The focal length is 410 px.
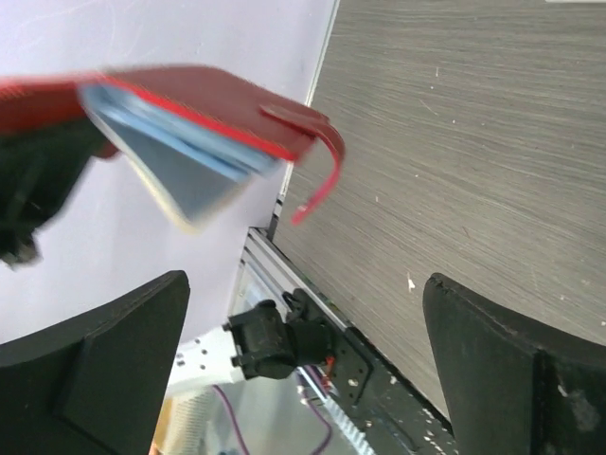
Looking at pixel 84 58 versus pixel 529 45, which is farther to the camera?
pixel 84 58

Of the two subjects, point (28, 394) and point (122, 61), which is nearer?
point (28, 394)

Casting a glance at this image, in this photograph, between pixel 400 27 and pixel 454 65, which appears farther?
pixel 400 27

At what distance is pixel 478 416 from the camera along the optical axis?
101 millimetres

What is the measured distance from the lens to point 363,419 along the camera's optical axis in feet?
1.711

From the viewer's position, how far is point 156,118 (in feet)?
0.477

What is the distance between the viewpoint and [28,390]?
67mm

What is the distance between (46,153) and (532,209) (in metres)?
0.371

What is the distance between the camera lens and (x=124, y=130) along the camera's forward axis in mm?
148

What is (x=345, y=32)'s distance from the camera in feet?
2.011

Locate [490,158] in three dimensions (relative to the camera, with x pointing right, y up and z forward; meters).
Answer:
(0.186, 0.068, 0.402)

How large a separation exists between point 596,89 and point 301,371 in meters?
0.521

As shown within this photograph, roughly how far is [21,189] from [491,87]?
40.5 centimetres

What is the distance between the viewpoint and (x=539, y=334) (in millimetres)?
87

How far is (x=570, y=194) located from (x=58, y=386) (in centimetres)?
38.1

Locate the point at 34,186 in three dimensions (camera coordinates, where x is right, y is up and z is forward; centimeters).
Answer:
(-14.3, 2.2, 22.0)

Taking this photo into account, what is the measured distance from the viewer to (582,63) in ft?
1.104
